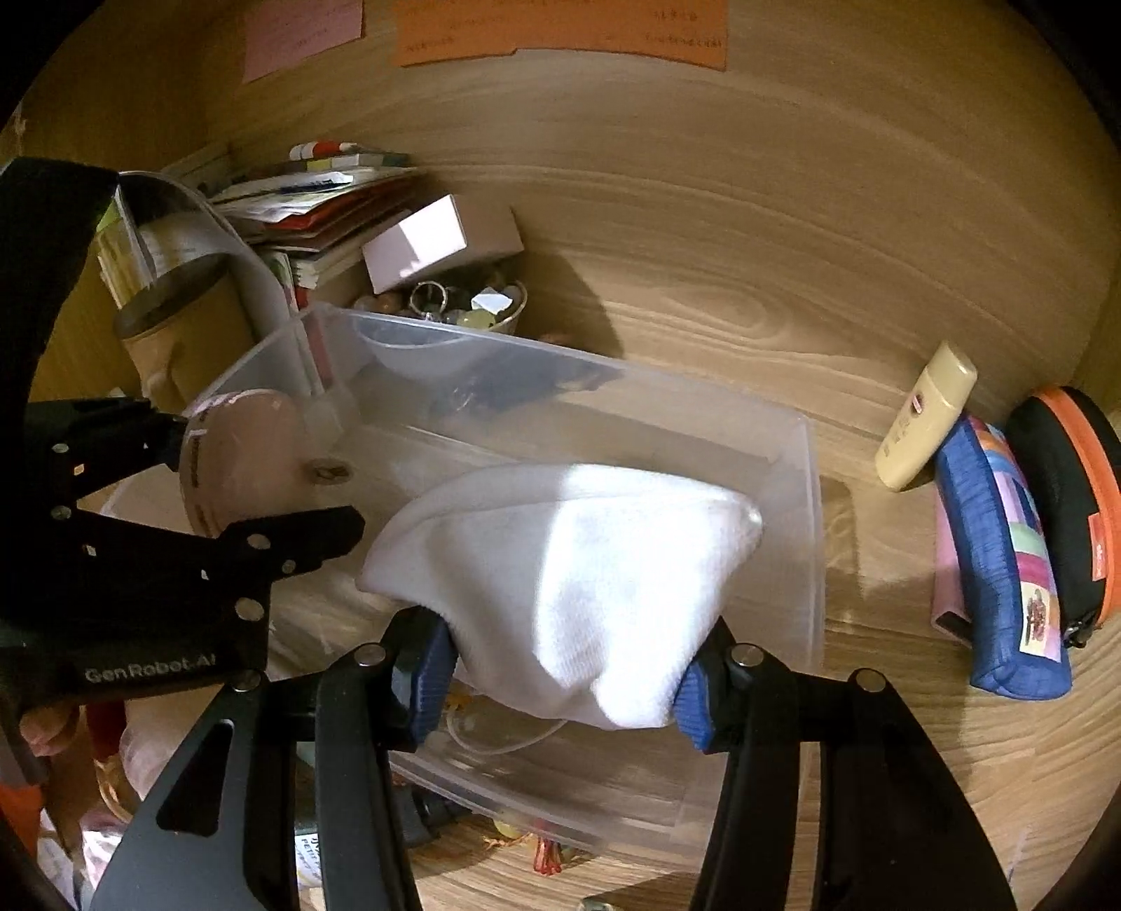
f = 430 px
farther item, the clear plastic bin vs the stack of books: The clear plastic bin.
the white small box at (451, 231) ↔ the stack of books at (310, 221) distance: 8 cm.
